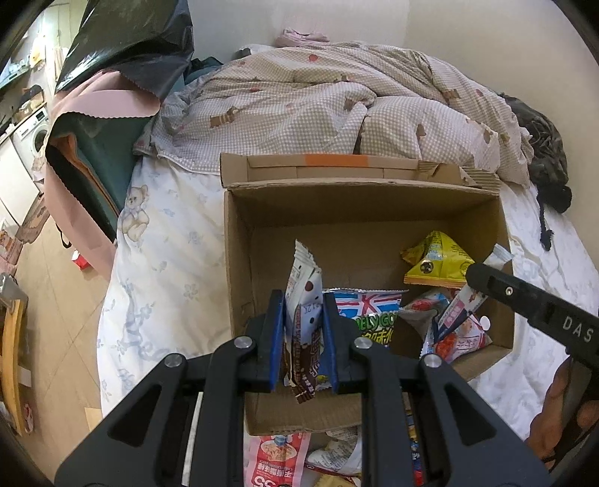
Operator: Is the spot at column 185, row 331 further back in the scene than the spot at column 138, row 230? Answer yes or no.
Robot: No.
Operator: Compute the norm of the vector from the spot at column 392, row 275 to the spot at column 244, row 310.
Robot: I'd say 175 millimetres.
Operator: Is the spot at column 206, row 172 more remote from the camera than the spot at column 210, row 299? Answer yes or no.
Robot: Yes.
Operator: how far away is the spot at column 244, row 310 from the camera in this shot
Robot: The spot at column 244, row 310 sits about 171 millimetres away.
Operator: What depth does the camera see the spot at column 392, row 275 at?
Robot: Its depth is about 256 millimetres.
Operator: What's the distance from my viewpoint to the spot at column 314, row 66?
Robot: It's about 443 millimetres away.
